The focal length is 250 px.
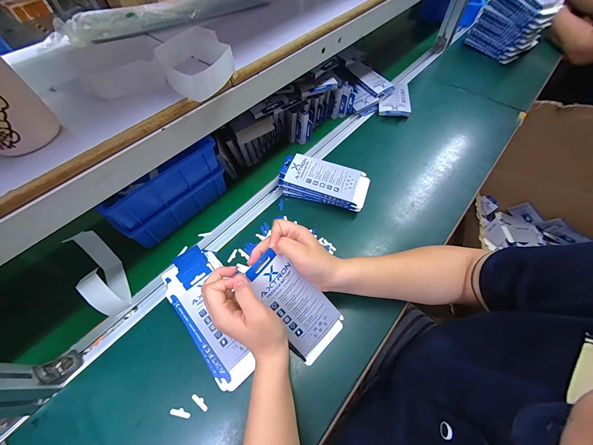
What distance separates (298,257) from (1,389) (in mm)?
352

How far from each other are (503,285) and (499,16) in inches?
34.62

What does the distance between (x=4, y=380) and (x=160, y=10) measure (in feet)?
1.795

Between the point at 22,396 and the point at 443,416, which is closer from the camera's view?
the point at 443,416

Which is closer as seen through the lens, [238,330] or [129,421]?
[238,330]

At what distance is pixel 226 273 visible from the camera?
0.317 meters

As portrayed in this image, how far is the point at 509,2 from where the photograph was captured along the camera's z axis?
0.692 m

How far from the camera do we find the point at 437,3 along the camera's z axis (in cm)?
82.0

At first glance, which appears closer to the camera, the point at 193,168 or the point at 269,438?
the point at 269,438

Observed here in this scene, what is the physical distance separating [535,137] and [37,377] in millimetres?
1342

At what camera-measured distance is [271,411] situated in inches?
10.49

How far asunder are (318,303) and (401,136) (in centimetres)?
45.2

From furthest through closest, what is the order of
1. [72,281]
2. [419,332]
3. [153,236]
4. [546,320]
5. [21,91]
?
[72,281] → [419,332] → [153,236] → [21,91] → [546,320]

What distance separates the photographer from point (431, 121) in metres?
0.621

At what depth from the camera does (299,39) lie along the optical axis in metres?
0.374

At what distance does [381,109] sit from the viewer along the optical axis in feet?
2.072

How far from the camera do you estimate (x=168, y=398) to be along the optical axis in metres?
0.332

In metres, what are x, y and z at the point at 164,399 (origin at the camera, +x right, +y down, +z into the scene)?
(-0.174, 0.234, 0.331)

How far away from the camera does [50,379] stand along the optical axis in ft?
1.067

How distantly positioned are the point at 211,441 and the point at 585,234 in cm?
136.5

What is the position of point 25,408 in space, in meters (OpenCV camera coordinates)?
(-0.333, 0.229, 0.308)

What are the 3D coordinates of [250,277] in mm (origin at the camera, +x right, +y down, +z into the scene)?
(-56, 67, 308)

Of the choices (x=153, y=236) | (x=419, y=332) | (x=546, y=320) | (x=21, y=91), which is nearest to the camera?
(x=546, y=320)
